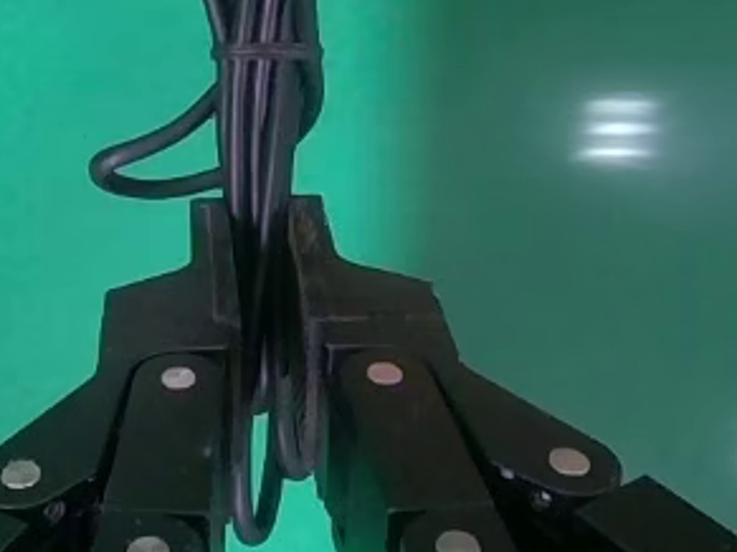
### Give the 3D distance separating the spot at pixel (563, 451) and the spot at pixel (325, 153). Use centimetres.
~28.1 centimetres

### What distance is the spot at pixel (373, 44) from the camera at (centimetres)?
It's 38.3 centimetres away.

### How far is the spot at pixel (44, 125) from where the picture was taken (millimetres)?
Maybe 337 millimetres.

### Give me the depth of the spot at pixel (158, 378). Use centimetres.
About 11.3 centimetres from the camera.

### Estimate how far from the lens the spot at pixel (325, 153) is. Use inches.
The depth is 15.0 inches.

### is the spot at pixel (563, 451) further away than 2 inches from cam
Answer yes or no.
yes

